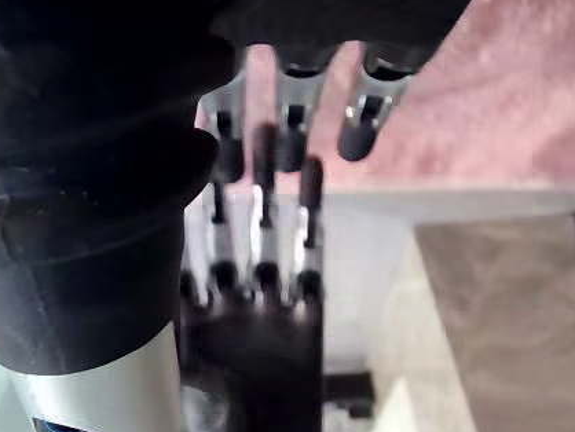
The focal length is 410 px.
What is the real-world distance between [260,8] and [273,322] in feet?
0.577

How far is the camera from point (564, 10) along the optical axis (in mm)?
246

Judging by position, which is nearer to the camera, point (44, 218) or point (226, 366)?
point (44, 218)

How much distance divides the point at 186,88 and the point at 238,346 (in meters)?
0.182

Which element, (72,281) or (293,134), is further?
(293,134)

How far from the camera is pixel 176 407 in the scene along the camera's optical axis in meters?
0.088

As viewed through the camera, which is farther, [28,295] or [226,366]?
[226,366]

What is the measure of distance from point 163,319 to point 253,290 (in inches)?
6.10

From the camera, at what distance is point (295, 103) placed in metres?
0.176

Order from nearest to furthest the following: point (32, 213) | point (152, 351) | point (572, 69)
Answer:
point (32, 213) → point (152, 351) → point (572, 69)

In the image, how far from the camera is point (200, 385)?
196mm

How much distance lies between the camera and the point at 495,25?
0.829 ft

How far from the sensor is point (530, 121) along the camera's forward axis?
305 mm

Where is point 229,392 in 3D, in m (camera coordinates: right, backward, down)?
(-0.029, -0.202, 0.086)

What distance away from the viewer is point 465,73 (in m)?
0.278

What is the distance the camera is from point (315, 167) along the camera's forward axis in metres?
0.218

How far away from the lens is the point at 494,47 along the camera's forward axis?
0.264 m

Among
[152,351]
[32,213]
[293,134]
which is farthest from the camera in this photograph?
[293,134]

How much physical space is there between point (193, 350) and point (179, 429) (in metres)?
0.124

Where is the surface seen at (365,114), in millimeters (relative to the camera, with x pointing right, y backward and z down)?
(30, -164, -39)

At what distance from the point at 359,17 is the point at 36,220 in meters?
0.067

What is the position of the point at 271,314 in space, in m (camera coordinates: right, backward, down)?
(-0.009, -0.223, 0.052)
